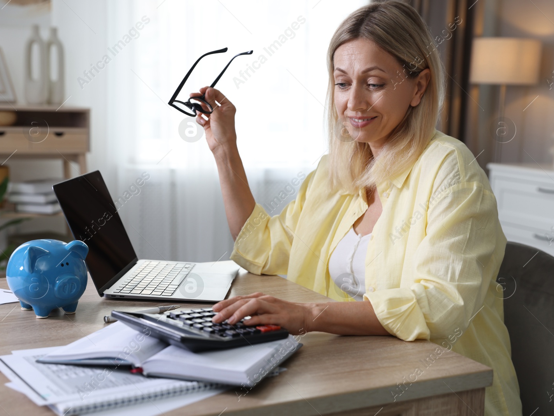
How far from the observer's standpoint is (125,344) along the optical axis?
741mm

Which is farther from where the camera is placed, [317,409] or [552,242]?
[552,242]

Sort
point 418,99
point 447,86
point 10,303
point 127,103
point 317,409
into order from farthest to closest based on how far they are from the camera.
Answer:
point 447,86 > point 127,103 > point 418,99 > point 10,303 > point 317,409

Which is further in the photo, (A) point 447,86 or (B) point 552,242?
(A) point 447,86

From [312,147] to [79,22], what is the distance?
1.58 metres

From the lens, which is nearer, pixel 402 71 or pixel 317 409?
pixel 317 409

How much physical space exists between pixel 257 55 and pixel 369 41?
2234 mm

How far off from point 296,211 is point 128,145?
1995 millimetres

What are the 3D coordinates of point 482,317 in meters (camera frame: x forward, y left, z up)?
(1.10, -0.41, -0.22)

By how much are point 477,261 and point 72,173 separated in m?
2.57

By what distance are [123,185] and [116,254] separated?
2.10m

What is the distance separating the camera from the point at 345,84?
4.13 ft

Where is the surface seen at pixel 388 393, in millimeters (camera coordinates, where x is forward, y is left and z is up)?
(699, -141, -235)

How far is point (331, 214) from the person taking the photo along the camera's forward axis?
4.61ft

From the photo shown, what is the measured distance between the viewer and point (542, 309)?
3.53 feet

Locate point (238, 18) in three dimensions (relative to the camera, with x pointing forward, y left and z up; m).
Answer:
(3.28, 0.23, 1.13)

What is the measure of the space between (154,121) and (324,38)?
1213 millimetres

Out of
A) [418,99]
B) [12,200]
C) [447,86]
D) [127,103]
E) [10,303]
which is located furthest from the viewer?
[447,86]

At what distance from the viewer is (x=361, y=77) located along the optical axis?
121 cm

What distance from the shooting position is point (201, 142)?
3.30 metres

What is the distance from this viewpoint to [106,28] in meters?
3.05

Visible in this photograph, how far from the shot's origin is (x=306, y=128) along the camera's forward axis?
11.7ft

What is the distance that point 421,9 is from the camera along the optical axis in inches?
142
